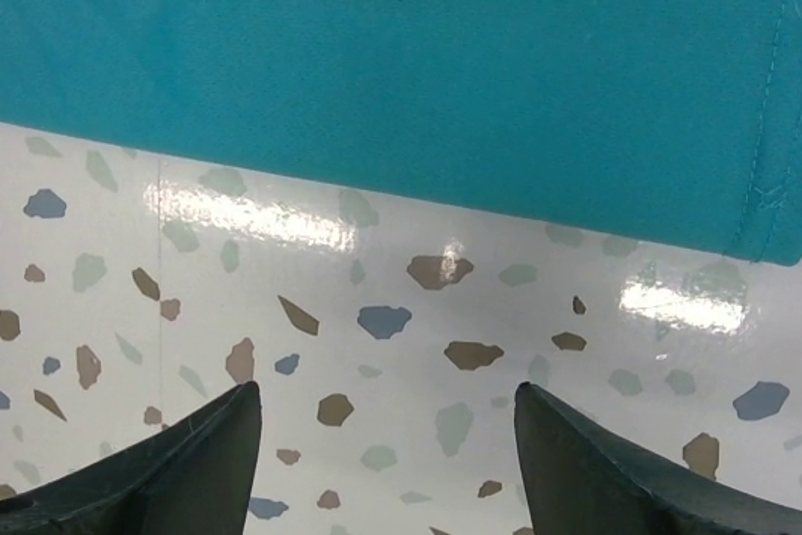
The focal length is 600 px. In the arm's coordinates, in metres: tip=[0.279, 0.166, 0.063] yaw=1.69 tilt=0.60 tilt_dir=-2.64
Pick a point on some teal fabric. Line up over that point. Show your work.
Teal fabric: at (656, 98)
Going straight down, the gripper lands at: (429, 330)
Gap right in the picture ≈ 0.061 m
Gap up in the picture ≈ 0.073 m
Picture right, in the arm's axes = (cos(yaw), sin(yaw)) = (cos(1.69), sin(1.69)) = (-0.119, 0.993)
Picture up, in the arm's axes = (-sin(yaw), cos(yaw)) = (-0.993, -0.119)
Move = gap right × picture right + gap up × picture up = 0.061 × (-0.119, 0.993) + 0.073 × (-0.993, -0.119) = (-0.080, 0.052) m
New position = tip + move = (0.279, 0.166) + (-0.080, 0.052) = (0.199, 0.218) m
Distance to move = √((-0.080)² + 0.052²) = 0.095 m
Lined up before moving (within 0.02 m)? 0.095 ≥ 0.02, so no
